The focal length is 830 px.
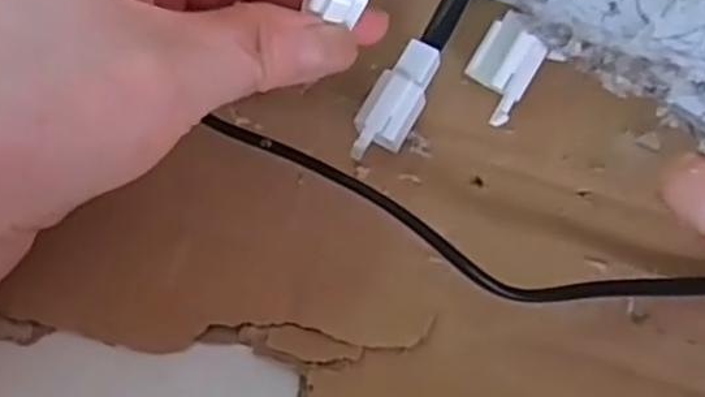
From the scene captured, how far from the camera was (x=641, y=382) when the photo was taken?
8.82 inches

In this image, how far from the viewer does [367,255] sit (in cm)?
23.0

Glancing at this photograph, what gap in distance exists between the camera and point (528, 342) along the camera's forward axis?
22.5cm

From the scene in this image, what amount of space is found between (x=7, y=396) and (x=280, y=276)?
0.079 metres

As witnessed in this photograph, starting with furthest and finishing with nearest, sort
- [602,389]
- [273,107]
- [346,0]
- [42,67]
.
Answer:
[273,107]
[602,389]
[346,0]
[42,67]

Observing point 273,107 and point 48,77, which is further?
point 273,107

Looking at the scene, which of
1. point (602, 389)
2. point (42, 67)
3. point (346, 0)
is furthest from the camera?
point (602, 389)

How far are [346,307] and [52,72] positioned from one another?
0.336 ft

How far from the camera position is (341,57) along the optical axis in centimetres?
20.5

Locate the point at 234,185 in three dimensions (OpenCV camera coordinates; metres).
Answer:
(-0.034, -0.004, 0.235)

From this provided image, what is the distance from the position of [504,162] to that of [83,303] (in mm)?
126

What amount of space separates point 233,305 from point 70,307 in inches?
1.78

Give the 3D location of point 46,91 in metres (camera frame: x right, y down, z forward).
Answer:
(-0.062, -0.022, 0.162)

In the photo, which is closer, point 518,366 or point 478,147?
point 518,366

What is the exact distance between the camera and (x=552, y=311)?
0.228 metres

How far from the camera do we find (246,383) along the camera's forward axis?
0.223m

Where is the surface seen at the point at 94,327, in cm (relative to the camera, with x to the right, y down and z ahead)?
(-7.1, 3.5, 22.5)

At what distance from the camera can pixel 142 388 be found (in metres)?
0.222

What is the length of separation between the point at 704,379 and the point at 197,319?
133mm

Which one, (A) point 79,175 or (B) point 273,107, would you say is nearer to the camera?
(A) point 79,175

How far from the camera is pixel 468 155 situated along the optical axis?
0.805ft

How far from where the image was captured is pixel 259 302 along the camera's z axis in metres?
0.227

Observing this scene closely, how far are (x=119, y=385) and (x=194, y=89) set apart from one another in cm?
9.1
